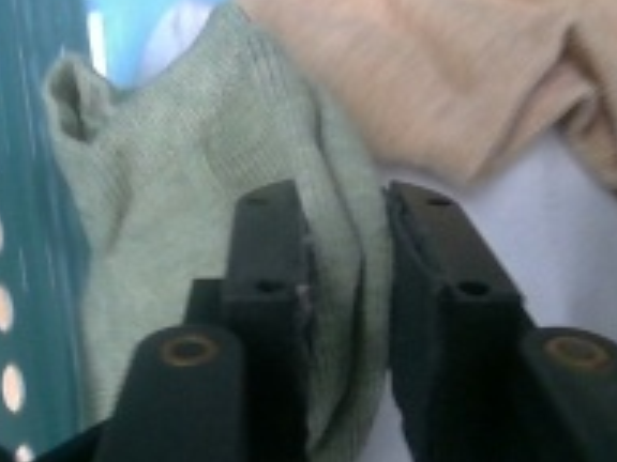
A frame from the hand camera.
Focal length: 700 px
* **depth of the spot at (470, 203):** 13.0 cm
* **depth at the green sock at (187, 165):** 11.2 cm
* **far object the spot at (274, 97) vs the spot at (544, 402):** The spot at (274, 97)
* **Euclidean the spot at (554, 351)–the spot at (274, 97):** 5.4 cm
